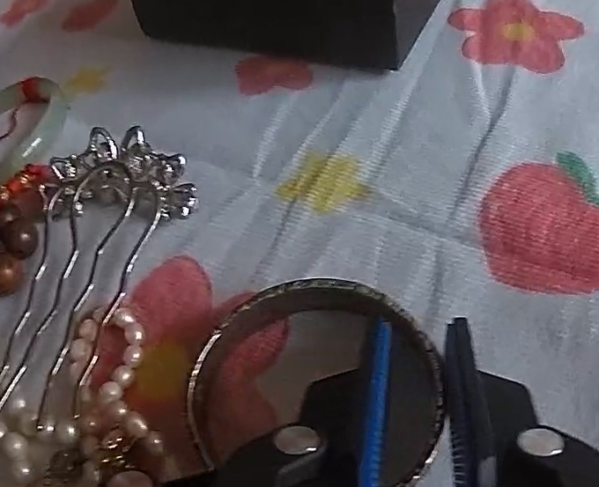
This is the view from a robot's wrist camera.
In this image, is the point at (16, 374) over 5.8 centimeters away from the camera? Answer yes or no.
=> Yes.
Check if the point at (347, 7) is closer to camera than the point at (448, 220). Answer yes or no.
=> No.
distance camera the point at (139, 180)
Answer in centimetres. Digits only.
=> 17
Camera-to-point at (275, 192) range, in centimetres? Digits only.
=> 17
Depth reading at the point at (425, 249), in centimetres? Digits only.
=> 15
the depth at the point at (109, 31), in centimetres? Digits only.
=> 25
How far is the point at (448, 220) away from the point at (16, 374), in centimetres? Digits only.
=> 14
